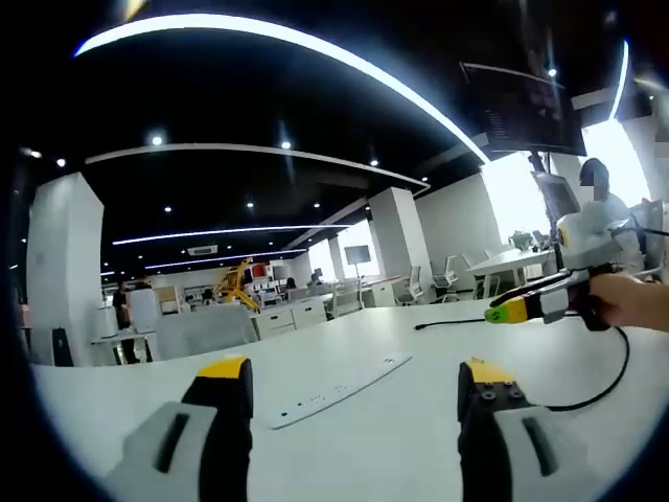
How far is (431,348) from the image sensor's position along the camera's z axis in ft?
1.369

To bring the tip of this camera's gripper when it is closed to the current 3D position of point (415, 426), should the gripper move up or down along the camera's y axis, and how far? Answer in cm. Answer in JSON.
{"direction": "down", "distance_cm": 14.4}

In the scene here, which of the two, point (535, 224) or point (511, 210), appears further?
point (511, 210)

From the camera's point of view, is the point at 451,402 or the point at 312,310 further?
the point at 312,310

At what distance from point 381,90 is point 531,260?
7.864 feet

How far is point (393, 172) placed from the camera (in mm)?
4015

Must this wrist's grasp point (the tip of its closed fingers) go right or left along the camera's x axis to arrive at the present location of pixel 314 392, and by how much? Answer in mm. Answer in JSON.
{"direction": "left", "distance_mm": 61}

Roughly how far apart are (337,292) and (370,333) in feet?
6.835

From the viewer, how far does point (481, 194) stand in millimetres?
4188

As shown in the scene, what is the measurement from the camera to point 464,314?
1.964 ft

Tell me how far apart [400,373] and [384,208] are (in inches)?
179.16

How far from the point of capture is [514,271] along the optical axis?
93.10 inches

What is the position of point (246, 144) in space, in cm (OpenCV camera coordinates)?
(-127.6, -136.4, 221.3)

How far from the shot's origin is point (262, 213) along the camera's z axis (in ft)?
15.589

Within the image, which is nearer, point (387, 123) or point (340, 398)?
point (340, 398)

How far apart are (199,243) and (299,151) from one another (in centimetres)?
402.9

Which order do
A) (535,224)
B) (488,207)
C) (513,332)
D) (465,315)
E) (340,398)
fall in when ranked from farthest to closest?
(488,207) → (535,224) → (465,315) → (513,332) → (340,398)

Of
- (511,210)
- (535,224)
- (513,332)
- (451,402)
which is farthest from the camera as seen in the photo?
(511,210)

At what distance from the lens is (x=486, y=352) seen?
31.1 centimetres

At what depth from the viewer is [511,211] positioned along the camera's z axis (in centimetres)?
363.0

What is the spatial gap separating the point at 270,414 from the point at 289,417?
0.038 metres

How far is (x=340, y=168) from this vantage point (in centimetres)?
373.2

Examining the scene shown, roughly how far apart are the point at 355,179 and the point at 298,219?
215.1cm

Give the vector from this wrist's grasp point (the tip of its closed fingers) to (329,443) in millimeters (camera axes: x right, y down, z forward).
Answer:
(-22, 164, 61)

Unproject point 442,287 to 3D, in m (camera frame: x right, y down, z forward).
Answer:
(1.871, 0.611, 4.215)

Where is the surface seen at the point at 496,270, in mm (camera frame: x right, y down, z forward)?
(1346, 123, 1731)

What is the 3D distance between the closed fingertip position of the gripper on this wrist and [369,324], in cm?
69.8
